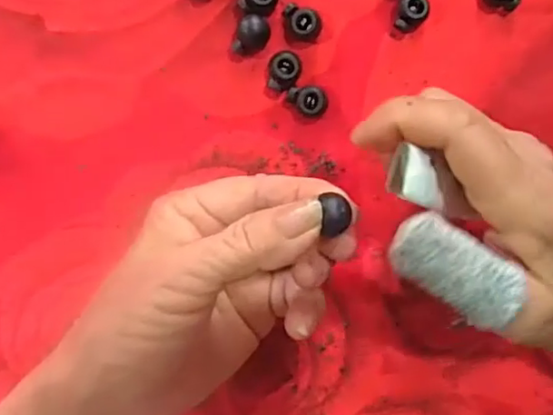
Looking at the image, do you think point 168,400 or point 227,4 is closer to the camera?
point 168,400

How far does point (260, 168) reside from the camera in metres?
0.28

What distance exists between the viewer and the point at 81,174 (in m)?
0.28

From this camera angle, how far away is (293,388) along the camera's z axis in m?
0.29

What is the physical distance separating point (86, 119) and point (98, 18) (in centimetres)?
4.6

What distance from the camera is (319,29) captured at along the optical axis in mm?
266

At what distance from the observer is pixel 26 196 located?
27.5 centimetres

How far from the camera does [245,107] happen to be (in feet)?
0.90

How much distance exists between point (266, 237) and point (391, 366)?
0.367ft

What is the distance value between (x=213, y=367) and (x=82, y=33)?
0.511ft

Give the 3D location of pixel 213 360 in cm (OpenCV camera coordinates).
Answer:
(-2.4, 6.0, 24.7)

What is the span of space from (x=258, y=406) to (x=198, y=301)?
10.0 cm

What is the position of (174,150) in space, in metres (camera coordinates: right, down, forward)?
(-0.046, -0.028, 0.275)

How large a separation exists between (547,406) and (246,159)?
18.8 centimetres

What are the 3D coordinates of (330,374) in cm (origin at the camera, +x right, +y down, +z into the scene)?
(2.7, 7.8, 28.5)

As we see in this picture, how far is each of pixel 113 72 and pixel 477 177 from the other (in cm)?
16.8

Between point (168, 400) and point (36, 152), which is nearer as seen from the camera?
point (168, 400)

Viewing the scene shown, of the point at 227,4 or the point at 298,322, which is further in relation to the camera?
the point at 227,4

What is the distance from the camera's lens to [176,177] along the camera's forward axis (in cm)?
27.9

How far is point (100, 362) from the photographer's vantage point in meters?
0.21

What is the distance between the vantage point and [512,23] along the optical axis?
0.27m
